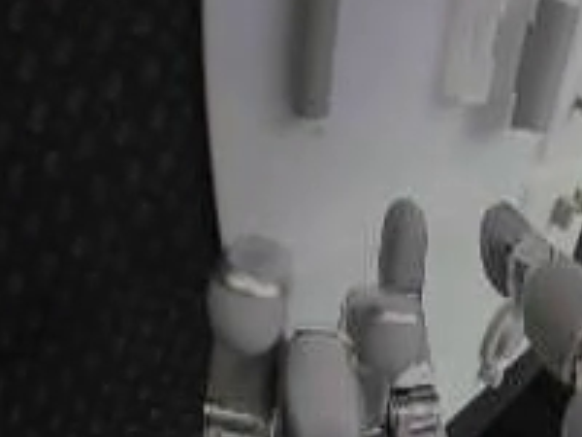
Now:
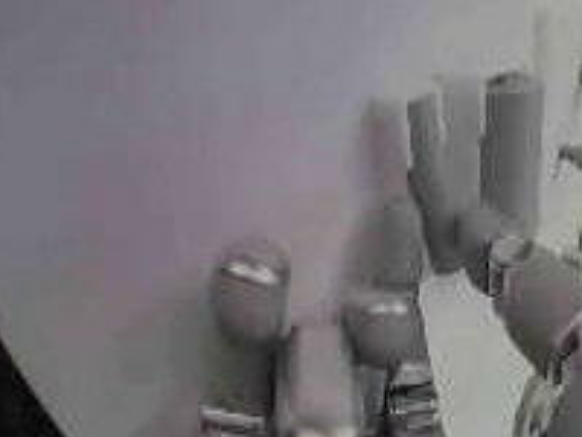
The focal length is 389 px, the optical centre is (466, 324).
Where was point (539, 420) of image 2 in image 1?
[506, 345]
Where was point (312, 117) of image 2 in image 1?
out of view
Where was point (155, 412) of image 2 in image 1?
[262, 49]
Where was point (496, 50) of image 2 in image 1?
out of view
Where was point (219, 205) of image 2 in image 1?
out of view
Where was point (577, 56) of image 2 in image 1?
out of view
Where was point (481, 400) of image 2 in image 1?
[465, 279]
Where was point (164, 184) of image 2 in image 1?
out of view
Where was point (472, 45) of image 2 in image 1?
out of view
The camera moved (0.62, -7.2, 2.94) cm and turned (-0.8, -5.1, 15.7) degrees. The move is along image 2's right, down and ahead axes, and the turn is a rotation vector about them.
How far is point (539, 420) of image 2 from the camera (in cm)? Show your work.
Match in image 1: (506, 345)
Lens distortion: too large to triangulate
Estimated depth ~ 33.1 cm
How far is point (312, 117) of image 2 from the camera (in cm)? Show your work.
Match in image 1: out of view, so can't triangulate
Estimated depth ~ 9.8 cm
